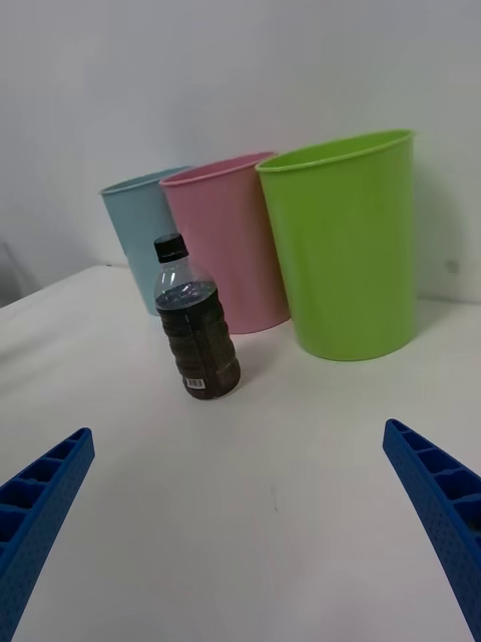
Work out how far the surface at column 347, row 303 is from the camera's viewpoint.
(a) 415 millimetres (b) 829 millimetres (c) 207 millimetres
(a)
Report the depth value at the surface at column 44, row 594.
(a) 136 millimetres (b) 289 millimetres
(b)
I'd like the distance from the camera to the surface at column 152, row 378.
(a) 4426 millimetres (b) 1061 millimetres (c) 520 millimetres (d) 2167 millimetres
(c)
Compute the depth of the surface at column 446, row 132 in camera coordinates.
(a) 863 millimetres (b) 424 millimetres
(b)
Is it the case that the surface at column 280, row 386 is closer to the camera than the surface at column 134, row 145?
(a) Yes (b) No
(a)
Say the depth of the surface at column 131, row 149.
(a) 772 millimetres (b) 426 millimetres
(a)
